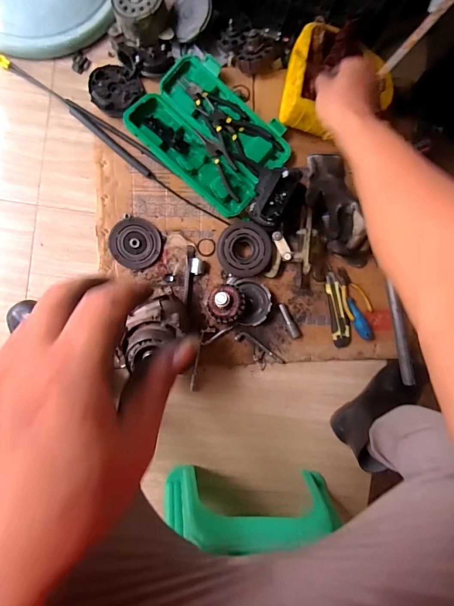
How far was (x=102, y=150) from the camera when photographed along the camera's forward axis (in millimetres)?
720

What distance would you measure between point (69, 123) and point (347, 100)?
586 millimetres

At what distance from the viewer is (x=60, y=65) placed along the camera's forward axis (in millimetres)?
728

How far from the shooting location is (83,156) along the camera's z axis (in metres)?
0.73

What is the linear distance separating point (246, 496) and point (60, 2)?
3.653 ft

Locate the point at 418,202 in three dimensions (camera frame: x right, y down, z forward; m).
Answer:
(0.175, -0.092, 0.316)

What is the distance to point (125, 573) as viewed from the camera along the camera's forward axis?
1.052 feet

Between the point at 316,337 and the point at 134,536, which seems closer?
the point at 134,536

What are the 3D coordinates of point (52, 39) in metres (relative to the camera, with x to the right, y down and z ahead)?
(-0.365, -0.549, 0.720)

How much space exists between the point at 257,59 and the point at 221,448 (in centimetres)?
82.4

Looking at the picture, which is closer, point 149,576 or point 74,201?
point 149,576

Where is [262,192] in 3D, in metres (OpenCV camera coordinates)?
(0.072, -0.221, 0.692)

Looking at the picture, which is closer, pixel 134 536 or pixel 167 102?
pixel 134 536

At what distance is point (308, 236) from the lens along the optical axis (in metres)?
0.68

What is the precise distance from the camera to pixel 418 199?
0.32m

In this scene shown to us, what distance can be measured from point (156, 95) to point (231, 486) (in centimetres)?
85.0

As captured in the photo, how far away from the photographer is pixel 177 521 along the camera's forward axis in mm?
638

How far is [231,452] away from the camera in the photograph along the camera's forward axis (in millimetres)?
769

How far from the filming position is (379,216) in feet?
1.16

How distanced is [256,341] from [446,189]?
49.5cm

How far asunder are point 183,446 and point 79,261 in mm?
456
